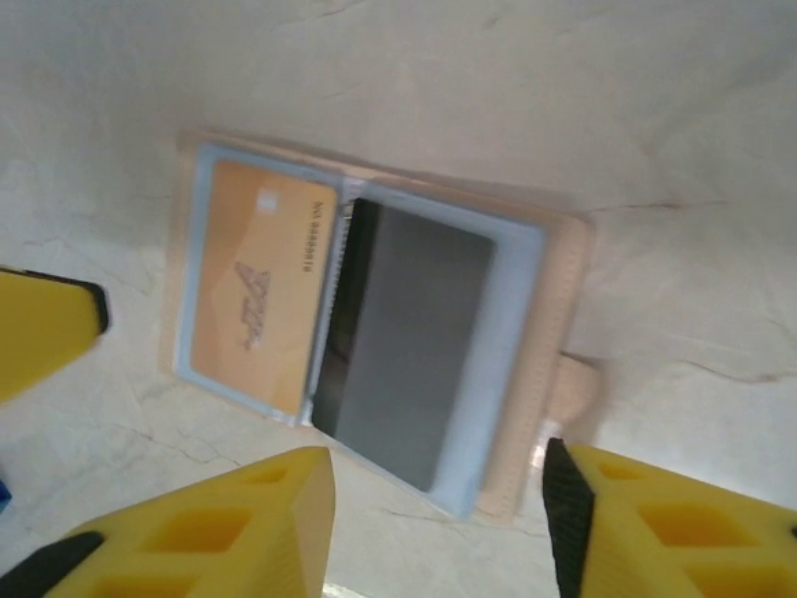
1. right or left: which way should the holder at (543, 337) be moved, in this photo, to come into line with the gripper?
left
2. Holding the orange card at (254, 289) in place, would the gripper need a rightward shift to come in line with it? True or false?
False.
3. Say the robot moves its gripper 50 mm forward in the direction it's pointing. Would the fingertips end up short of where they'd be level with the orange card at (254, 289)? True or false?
True.
